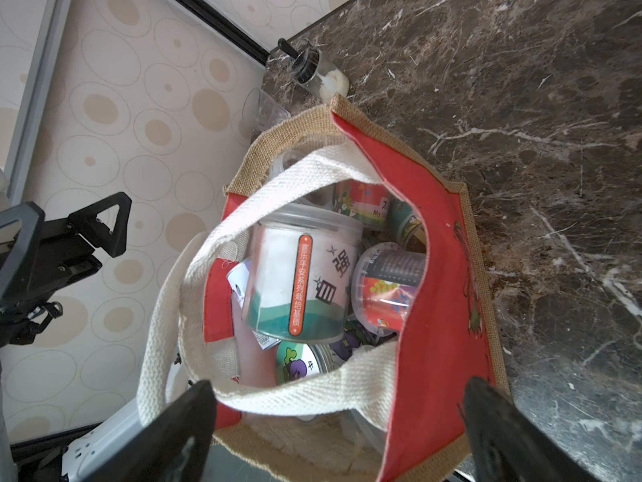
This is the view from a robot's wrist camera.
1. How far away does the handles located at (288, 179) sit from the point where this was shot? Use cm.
It's about 15.5 cm away.
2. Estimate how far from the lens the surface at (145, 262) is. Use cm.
Estimated at 72.6 cm.
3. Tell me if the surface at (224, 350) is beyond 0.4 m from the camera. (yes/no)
No
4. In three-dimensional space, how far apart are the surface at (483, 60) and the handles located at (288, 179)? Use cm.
I get 36.9 cm.
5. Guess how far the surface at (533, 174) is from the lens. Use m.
0.292 m.
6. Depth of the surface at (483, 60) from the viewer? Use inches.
Around 13.9 in.
